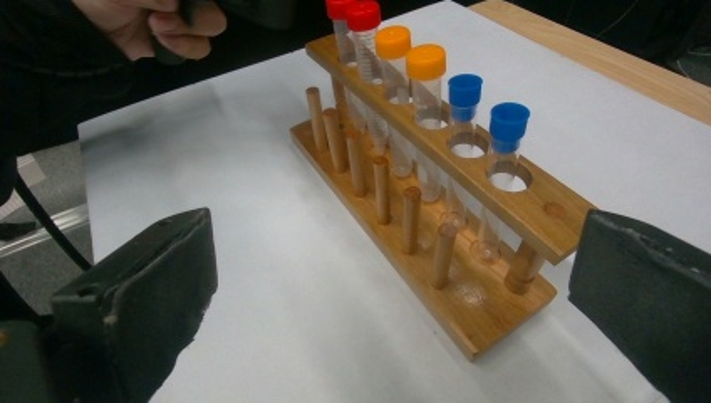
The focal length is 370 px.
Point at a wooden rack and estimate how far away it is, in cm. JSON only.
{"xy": [480, 296], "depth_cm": 21.8}
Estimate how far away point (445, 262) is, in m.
0.200
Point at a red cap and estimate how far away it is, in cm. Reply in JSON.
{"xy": [359, 20], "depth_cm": 21.6}
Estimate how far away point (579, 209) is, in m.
0.167
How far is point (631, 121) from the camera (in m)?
0.330
